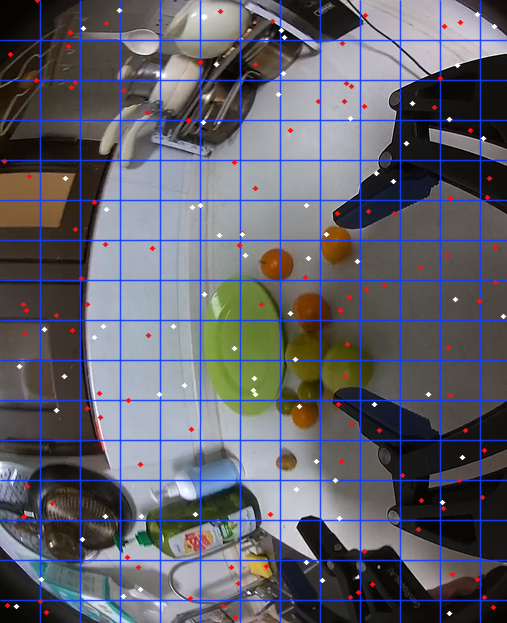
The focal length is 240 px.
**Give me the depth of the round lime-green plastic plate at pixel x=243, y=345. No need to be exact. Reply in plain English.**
Close to 383 mm.

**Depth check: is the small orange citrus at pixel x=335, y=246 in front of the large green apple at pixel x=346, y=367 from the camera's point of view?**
no

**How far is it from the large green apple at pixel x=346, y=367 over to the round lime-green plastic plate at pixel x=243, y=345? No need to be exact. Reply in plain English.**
Somewhere around 215 mm.

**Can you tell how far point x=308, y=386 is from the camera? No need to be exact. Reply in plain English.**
That's 258 mm.

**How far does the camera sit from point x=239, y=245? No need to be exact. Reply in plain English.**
It's about 407 mm away.

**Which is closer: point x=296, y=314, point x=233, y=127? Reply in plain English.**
Point x=296, y=314 is closer.

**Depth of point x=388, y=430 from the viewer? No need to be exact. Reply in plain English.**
67 mm from the camera.

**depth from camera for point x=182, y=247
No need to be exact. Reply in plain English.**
Its depth is about 484 mm.

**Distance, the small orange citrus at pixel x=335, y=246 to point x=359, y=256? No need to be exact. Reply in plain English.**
Looks like 29 mm.

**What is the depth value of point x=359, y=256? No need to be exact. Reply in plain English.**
I'd estimate 235 mm.

